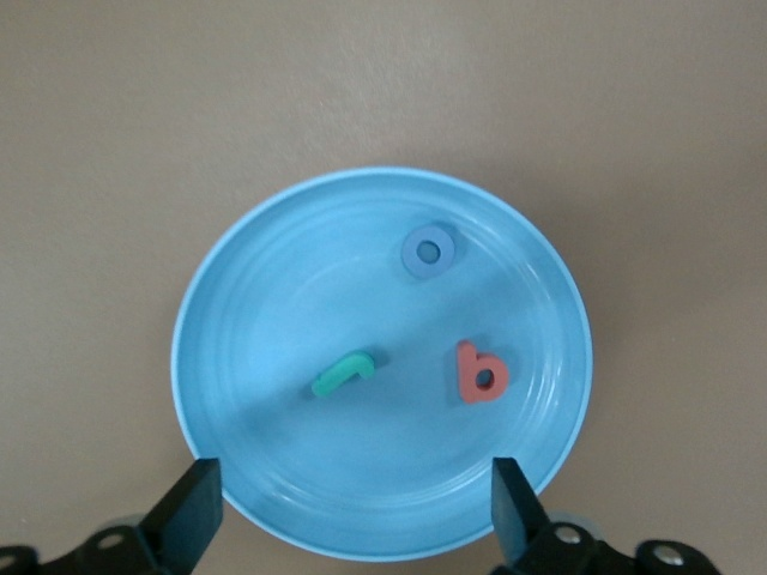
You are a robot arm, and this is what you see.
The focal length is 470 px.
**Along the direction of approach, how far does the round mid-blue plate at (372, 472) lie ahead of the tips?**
0.082 metres

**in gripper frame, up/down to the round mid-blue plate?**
0.042 metres down

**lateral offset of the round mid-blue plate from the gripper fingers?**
0.002 metres right

